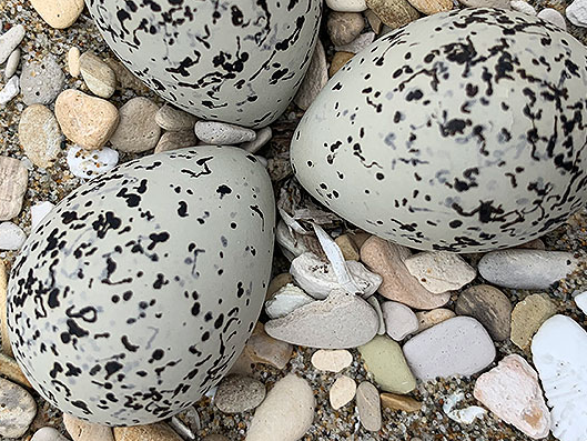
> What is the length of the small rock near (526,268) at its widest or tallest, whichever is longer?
0.4 inches
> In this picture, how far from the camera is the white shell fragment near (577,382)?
2.9 inches
